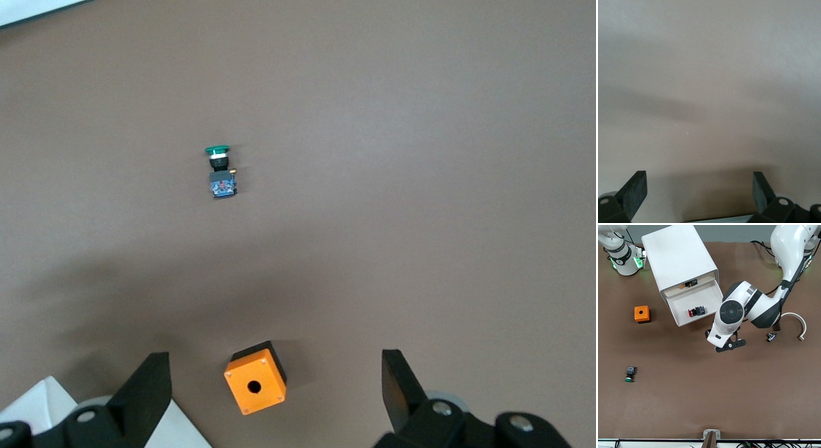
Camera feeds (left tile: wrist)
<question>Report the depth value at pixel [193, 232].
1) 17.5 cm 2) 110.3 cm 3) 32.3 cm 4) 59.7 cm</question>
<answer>4</answer>
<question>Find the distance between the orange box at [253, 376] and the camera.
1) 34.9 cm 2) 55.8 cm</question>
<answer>2</answer>
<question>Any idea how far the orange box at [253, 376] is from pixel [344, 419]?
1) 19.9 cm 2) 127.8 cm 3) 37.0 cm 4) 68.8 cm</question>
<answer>1</answer>
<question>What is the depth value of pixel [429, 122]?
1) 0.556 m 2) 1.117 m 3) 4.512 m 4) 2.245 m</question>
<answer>1</answer>
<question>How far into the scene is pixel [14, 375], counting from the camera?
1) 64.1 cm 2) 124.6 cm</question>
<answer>1</answer>
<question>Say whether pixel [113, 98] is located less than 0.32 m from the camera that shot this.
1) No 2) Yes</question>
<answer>1</answer>
